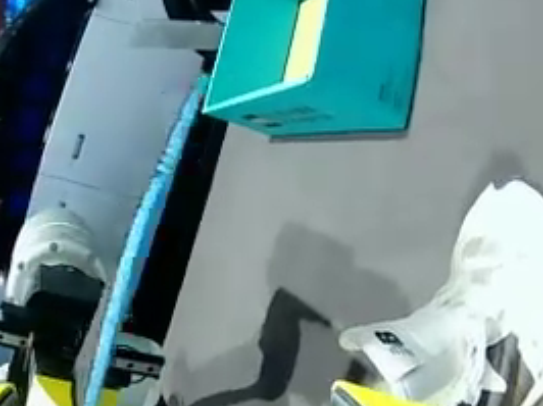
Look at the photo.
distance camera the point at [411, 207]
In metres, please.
0.450

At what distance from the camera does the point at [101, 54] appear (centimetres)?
237.7

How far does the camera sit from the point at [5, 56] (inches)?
86.1

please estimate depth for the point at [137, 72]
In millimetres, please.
2502

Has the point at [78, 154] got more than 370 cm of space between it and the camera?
no

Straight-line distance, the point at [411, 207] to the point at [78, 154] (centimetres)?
234.3

